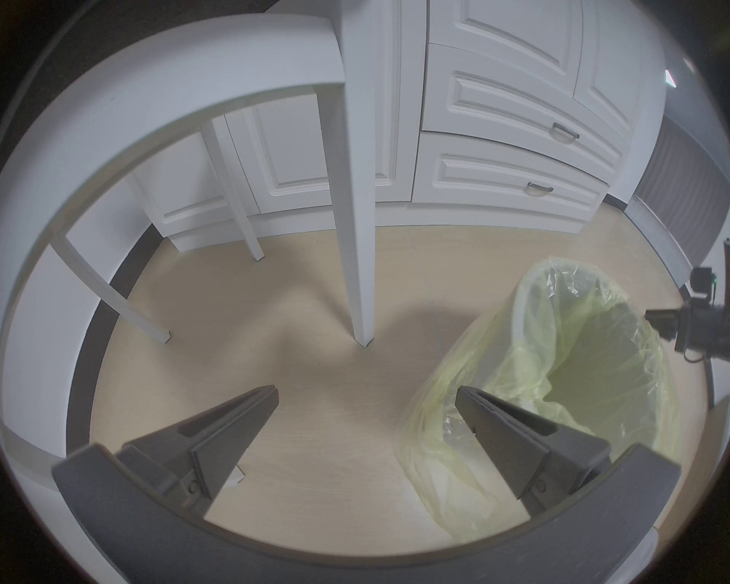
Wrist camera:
Query: camera to the point at (186, 284) distance pls
In millimeters, please.
Result: 451 mm.
Query: Checking: how far is the point at (326, 187) from the point at (470, 127)? In millimeters, please.
Result: 358 mm.
Query: How far away does the point at (490, 192) sit from the point where this was shot? In millimeters, please.
Result: 449 mm.
Query: Let me know the depth of the point at (326, 187). In millimeters, please.
Result: 437 mm.
Query: Using depth, how far is the point at (422, 196) from the point at (490, 192)? In millimeters, please.
Result: 200 mm.
Query: Measure the straight-line distance from the point at (454, 271) to the point at (186, 284). In millimeters, please.
Result: 736 mm.
Query: Find the distance between the point at (422, 196) and the camera. In millimeters, please.
Result: 468 mm.
